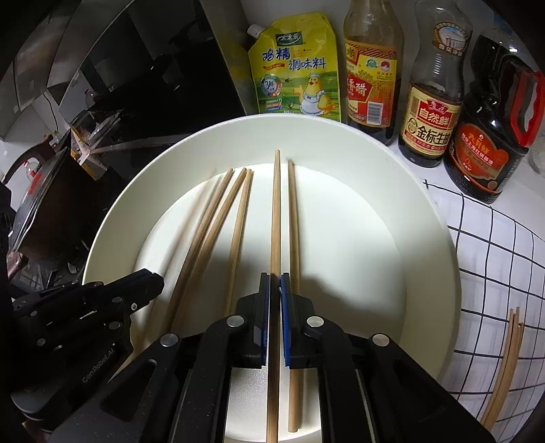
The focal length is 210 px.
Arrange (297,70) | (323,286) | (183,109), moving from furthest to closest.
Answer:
(183,109) > (297,70) > (323,286)

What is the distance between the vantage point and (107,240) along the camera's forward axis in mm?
164

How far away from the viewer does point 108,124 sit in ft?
2.200

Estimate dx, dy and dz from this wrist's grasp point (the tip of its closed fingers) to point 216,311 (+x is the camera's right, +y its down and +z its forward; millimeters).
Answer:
(-46, 26, 24)

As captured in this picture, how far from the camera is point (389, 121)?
0.190 meters

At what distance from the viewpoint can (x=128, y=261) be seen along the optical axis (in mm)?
188

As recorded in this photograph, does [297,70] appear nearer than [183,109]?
Yes

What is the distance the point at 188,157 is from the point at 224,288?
139 millimetres

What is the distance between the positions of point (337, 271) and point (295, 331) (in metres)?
0.084

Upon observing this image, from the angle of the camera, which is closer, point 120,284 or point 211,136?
point 120,284

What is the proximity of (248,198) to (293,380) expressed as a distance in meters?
0.161

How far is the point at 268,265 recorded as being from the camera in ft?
0.531

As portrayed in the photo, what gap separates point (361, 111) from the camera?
19.2 cm

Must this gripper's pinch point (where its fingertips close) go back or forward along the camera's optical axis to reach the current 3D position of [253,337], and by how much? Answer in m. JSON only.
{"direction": "back", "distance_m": 0.057}

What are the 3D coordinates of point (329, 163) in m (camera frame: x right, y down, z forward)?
(0.050, -0.063, 0.177)

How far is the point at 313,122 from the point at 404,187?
3.56 inches

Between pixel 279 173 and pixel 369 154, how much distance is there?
0.085 meters

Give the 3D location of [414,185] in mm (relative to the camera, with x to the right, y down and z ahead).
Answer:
(87, -29, 107)

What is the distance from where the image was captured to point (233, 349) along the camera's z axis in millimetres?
67

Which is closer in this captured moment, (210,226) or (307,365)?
(307,365)

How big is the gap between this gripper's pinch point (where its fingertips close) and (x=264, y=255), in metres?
0.043

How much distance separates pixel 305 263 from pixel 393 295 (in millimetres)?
73

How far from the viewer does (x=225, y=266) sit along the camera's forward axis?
0.556 ft

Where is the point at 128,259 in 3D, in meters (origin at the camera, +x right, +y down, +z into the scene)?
(-0.159, 0.030, 0.188)

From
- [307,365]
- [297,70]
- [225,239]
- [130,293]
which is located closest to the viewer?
[307,365]

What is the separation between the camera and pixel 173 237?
199 millimetres

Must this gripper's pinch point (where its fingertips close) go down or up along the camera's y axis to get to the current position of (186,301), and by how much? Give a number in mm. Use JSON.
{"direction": "down", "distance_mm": 21}
